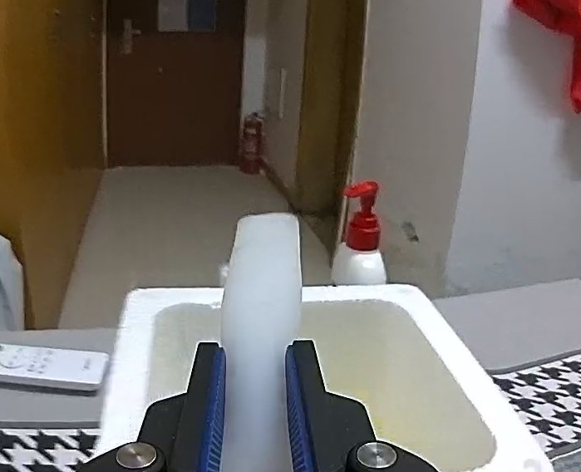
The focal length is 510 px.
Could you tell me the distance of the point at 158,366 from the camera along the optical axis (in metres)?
0.242

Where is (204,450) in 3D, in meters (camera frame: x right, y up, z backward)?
(-0.014, -0.037, -0.082)

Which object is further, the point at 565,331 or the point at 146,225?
the point at 146,225

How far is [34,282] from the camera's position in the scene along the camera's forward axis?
57.47 inches

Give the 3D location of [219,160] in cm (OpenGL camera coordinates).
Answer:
(-55.8, 58.9, -396.4)

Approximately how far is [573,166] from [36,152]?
181.0cm

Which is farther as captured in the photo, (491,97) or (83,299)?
(83,299)

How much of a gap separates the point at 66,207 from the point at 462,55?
5.583 ft

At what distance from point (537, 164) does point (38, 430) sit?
1573 mm

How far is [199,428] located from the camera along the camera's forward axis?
0.285 feet

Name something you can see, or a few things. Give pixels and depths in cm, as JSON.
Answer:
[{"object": "white foam box", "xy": [491, 411], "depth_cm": 20.8}, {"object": "white remote control", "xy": [17, 363], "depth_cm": 42.2}]

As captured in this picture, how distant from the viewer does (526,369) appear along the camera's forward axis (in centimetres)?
50.2

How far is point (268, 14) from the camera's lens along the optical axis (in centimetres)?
353.2

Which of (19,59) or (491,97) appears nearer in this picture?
(19,59)

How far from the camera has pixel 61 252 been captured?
6.389ft

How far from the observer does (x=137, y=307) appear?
0.272m

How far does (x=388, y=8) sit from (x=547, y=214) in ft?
3.174

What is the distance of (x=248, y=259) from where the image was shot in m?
0.152
